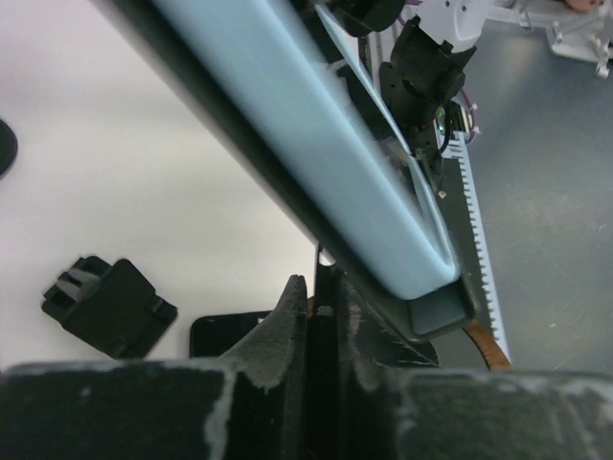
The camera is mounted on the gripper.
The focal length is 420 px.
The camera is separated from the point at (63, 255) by 17.4 inches.
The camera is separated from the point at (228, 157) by 20.5 inches.
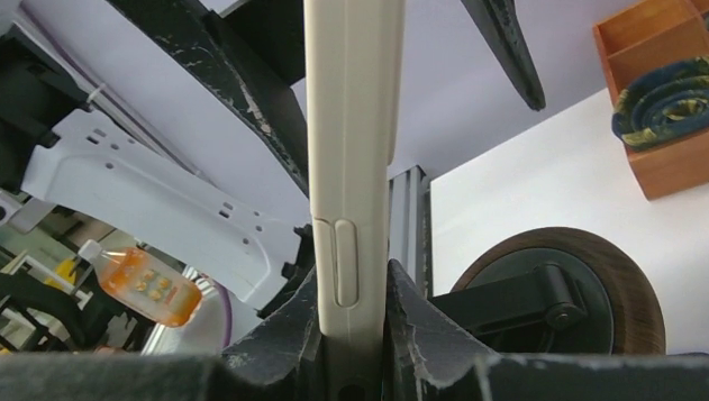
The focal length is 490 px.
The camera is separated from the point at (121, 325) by 113.8 inches.
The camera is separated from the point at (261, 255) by 15.0 inches.
